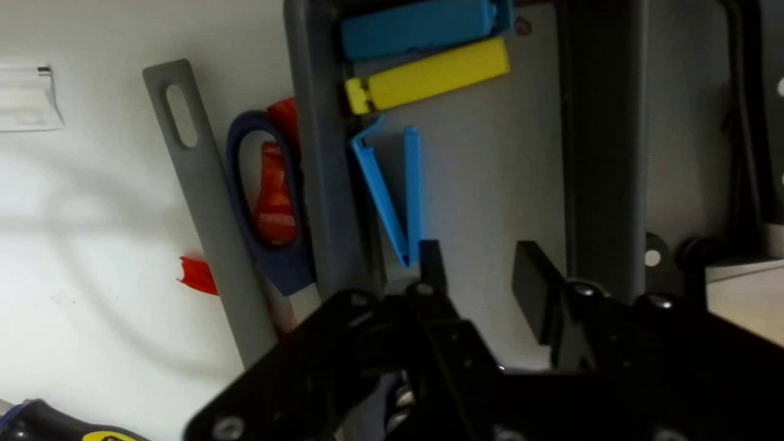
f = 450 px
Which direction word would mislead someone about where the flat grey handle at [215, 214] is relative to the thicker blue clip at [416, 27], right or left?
right
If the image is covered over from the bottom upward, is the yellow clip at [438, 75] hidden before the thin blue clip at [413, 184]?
no
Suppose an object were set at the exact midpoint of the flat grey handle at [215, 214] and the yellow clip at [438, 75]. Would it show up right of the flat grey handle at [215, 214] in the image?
yes
